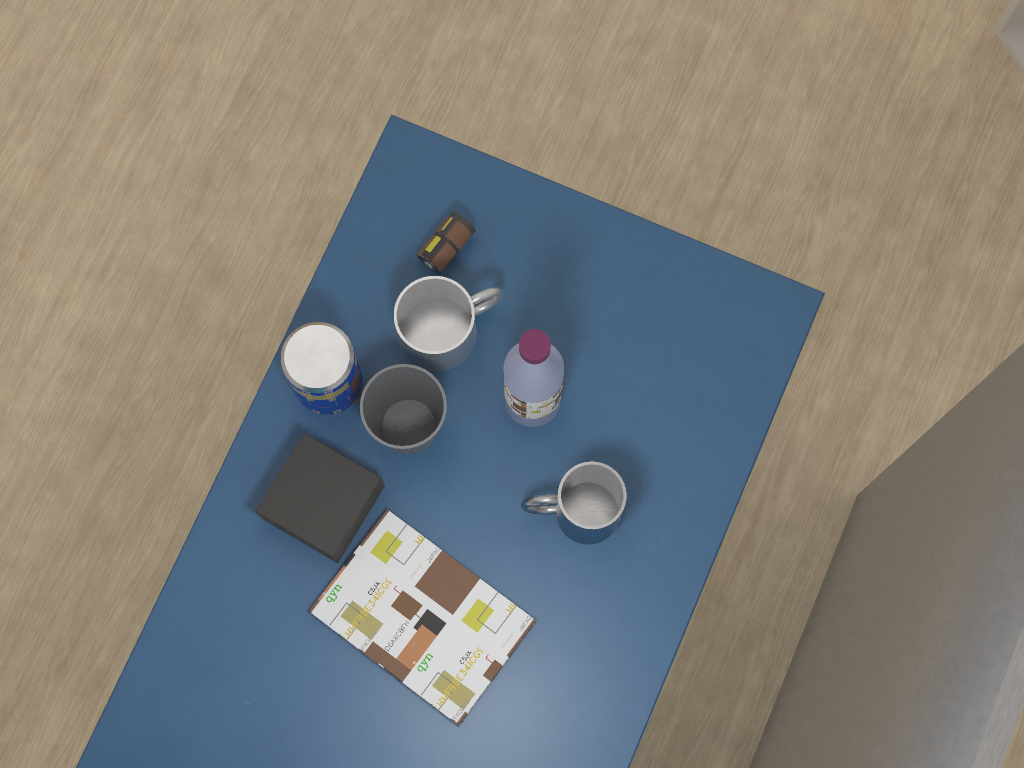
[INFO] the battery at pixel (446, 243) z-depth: 1.9m
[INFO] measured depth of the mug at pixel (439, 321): 1.9m
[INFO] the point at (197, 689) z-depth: 1.8m
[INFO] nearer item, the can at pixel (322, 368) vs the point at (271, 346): the can at pixel (322, 368)
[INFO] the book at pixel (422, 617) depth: 1.8m
